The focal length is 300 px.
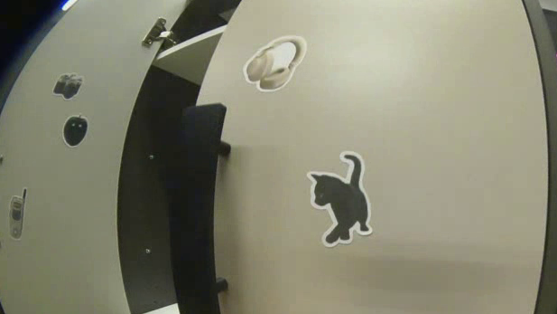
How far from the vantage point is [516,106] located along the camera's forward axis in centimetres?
13.0

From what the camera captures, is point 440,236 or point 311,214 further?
point 311,214

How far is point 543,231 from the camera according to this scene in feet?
0.348

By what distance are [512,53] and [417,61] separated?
0.068 meters

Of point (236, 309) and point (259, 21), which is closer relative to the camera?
point (236, 309)

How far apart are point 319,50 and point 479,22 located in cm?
11.8

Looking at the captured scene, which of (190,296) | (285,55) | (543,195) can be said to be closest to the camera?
(543,195)

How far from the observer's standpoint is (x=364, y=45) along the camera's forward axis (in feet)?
0.606

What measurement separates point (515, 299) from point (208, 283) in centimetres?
19.2

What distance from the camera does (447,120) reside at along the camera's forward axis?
148 millimetres

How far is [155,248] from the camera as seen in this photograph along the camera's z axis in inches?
19.13

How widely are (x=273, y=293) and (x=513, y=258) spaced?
0.153 m

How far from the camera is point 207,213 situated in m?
0.177

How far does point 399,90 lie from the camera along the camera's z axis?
0.165 m

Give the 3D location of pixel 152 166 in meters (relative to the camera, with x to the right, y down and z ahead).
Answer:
(-0.242, 0.004, 0.508)

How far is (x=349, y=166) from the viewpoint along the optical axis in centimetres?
16.7

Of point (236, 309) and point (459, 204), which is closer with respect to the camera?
point (459, 204)

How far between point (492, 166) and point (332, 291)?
0.421 ft

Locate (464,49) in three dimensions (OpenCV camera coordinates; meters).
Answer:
(0.111, -0.090, 0.154)

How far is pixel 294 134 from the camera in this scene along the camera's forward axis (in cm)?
18.9

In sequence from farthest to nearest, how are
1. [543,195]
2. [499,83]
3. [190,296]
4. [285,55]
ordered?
[285,55]
[190,296]
[499,83]
[543,195]

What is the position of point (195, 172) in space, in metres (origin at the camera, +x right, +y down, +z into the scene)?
(-0.055, 0.008, 0.185)

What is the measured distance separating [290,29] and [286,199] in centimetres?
15.2
